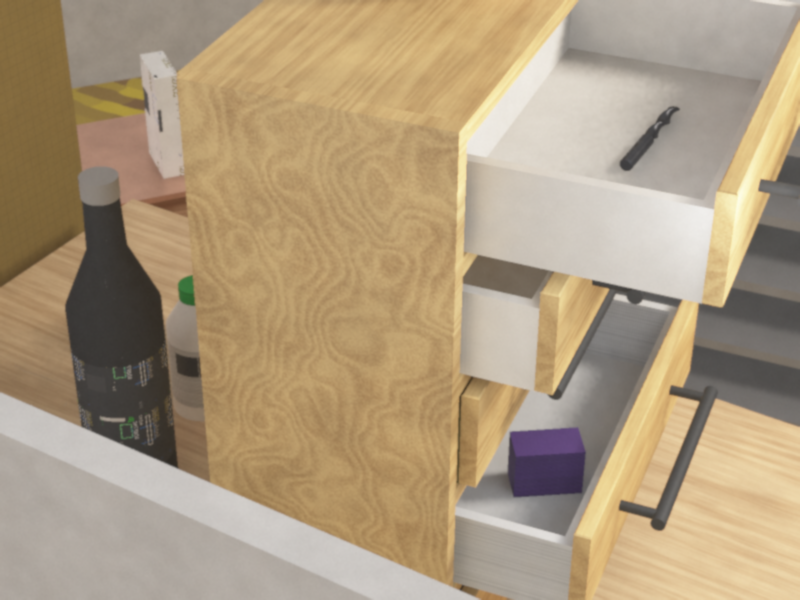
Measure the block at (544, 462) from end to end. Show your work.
Actual size: about 5.7 cm
Opposite edges: (508, 464), (584, 460)
Size in pixels = sqrt((584 - 508)^2 + (464 - 460)^2) = 76 px
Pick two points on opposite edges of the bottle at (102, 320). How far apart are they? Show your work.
Actual size: about 7.3 cm
Opposite edges: (67, 324), (162, 314)
Size in pixels = sqrt((162 - 67)^2 + (324 - 314)^2) = 96 px
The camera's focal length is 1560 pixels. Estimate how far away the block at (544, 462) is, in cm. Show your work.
Distance from the camera = focal length * actual size / size in pixels = 1560 * 5.7 / 76 = 117.0 cm
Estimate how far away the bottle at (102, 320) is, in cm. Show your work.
Distance from the camera = focal length * actual size / size in pixels = 1560 * 7.3 / 96 = 118.6 cm
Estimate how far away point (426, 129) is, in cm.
87.9
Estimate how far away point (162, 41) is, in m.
3.886
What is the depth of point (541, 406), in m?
1.255
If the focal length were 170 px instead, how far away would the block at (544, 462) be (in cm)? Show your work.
Distance from the camera = focal length * actual size / size in pixels = 170 * 5.7 / 76 = 12.8 cm
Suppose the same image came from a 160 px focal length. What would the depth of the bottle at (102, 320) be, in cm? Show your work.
Distance from the camera = focal length * actual size / size in pixels = 160 * 7.3 / 96 = 12.2 cm
